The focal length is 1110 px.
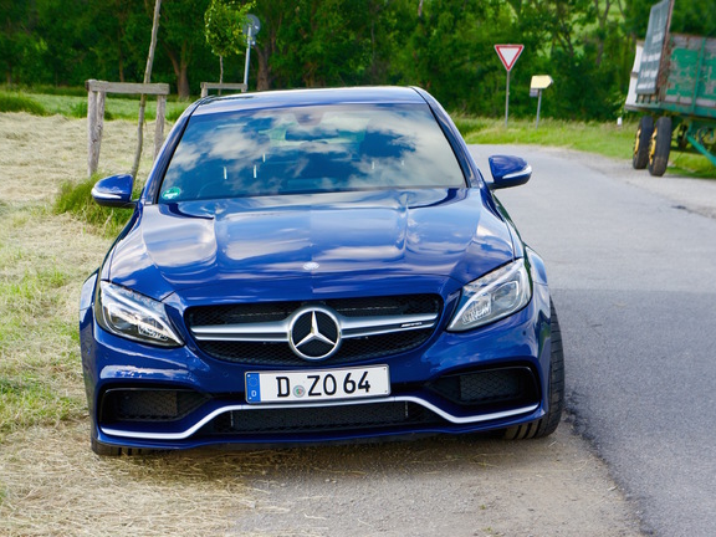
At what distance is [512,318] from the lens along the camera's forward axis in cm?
393

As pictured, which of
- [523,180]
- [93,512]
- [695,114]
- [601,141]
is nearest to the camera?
[93,512]

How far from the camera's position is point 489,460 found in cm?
416

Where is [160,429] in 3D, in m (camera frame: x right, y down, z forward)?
(-0.70, 0.57, 3.91)

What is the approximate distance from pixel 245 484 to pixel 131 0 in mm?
69904

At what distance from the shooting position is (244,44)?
1973 centimetres

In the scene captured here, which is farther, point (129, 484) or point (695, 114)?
point (695, 114)

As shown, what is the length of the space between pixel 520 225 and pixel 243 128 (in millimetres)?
6388

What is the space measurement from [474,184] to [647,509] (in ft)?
6.09

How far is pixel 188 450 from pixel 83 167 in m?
13.1

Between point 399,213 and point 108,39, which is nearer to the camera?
point 399,213

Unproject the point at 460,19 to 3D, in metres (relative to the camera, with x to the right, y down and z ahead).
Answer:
(6.59, -16.03, 71.45)

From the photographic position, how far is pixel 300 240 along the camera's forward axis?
414 cm

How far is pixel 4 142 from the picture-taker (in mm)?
20061

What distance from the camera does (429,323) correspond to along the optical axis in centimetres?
382

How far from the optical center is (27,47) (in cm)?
7391

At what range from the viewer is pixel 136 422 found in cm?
397

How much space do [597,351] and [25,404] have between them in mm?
2945

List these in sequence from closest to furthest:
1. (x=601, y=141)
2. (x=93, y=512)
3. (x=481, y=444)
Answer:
(x=93, y=512)
(x=481, y=444)
(x=601, y=141)

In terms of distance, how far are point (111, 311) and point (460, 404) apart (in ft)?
4.22

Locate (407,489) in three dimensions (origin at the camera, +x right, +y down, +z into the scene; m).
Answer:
(0.17, 0.77, 3.86)

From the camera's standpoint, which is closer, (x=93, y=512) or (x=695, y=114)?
(x=93, y=512)

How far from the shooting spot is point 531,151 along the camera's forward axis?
87.4 feet
